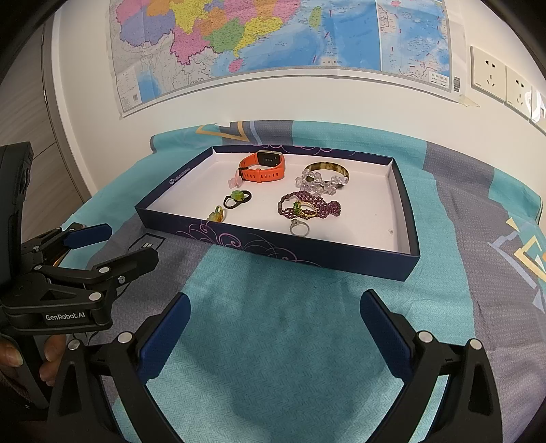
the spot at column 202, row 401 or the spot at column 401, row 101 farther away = the spot at column 401, row 101
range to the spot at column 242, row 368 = 115 mm
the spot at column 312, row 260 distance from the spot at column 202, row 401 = 134 mm
